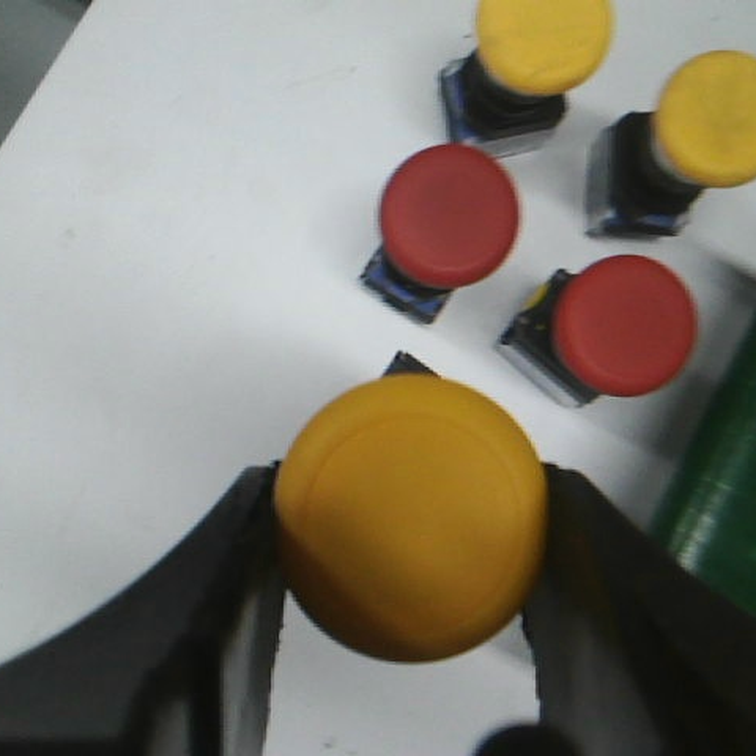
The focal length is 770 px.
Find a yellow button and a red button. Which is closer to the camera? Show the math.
Yellow button: at (413, 515), depth ~ 11.0 cm
Red button: at (448, 205), depth ~ 20.3 cm
Comparison: 11.0 < 20.3
Closer: yellow button
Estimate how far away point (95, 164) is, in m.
0.270
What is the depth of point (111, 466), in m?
0.262
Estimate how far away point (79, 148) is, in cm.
27.0
